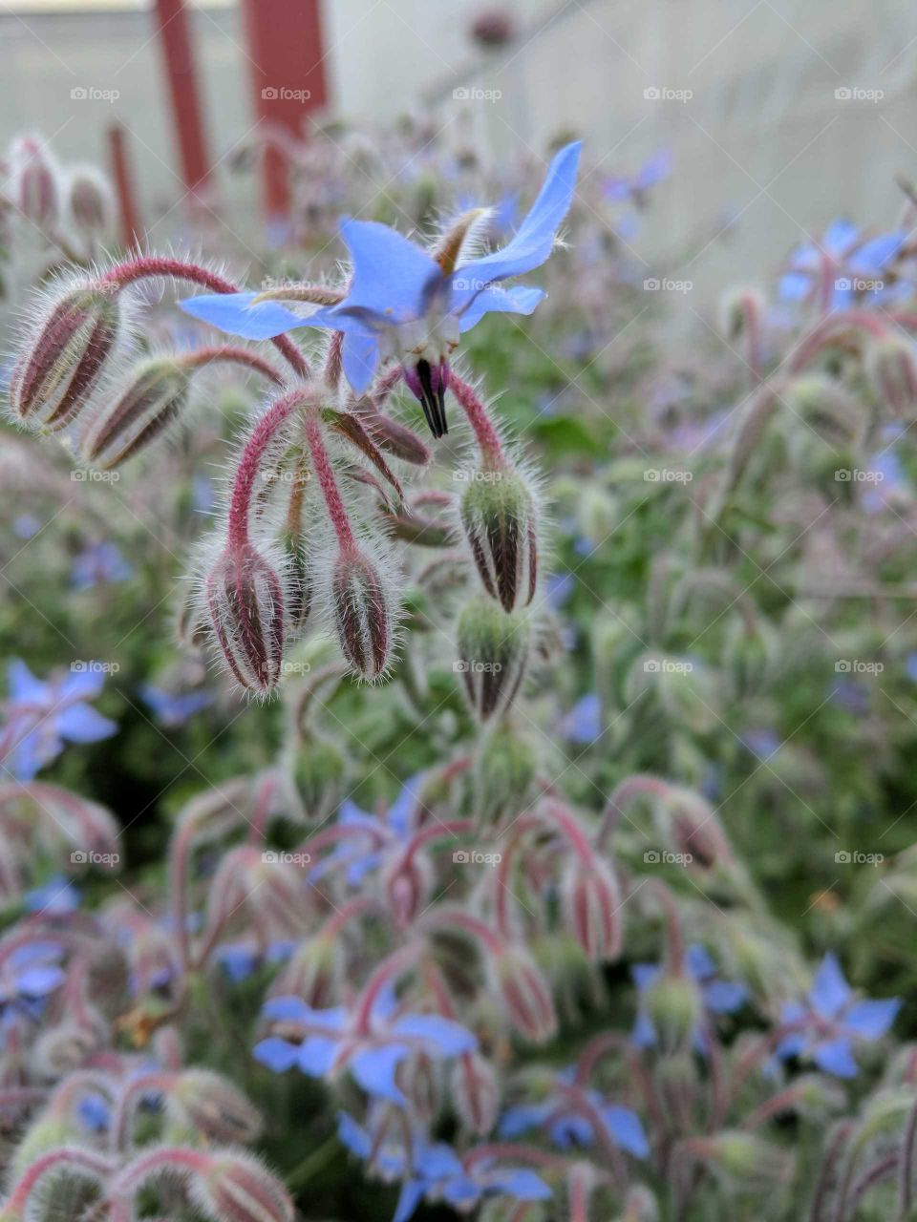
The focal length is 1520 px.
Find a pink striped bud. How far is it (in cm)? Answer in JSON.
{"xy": [66, 356], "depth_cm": 11.5}
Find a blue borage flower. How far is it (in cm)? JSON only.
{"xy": [413, 292], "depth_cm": 10.4}
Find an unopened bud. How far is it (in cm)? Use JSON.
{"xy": [248, 616], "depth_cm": 11.0}
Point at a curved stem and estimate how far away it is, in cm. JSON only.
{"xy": [204, 283], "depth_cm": 11.4}
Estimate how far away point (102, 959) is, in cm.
16.1
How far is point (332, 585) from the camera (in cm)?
11.2
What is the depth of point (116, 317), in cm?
11.6
